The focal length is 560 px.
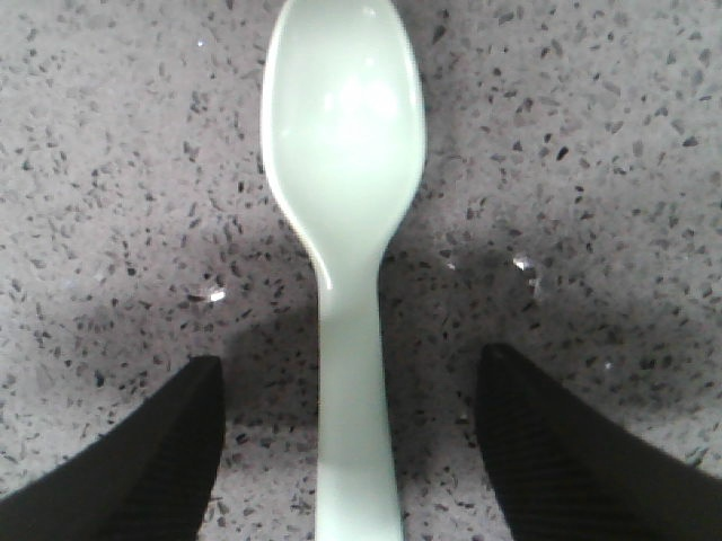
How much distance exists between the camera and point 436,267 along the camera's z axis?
12.9cm

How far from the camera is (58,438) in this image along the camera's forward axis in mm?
142

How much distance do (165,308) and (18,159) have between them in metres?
0.049

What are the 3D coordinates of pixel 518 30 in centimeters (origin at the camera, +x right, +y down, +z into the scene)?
(3.7, -4.6, 12.1)

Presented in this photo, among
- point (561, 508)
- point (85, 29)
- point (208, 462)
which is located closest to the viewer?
point (561, 508)

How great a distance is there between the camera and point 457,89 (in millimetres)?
124

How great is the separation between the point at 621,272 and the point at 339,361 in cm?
6.6

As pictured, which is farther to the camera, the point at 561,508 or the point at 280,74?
the point at 280,74

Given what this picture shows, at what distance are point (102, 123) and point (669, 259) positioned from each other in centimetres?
13.2

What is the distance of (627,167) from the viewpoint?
0.123m

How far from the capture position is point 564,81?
4.80 inches

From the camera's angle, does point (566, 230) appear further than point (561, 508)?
Yes

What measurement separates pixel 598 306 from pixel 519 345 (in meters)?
0.020

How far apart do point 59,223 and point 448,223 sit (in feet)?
0.300

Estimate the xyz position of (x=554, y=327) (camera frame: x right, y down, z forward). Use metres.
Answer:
(0.048, 0.019, 0.129)

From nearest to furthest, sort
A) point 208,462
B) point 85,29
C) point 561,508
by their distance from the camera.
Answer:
point 561,508 → point 208,462 → point 85,29

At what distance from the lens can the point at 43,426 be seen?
0.141 m

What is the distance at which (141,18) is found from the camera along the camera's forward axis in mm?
126

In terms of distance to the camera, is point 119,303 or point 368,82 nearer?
point 368,82

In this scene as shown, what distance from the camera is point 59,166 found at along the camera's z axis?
0.432 feet

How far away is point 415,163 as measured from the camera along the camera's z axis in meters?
0.118

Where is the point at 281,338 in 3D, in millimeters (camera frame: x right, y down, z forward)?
(-16, 22, 133)

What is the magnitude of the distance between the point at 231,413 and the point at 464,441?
0.186 ft
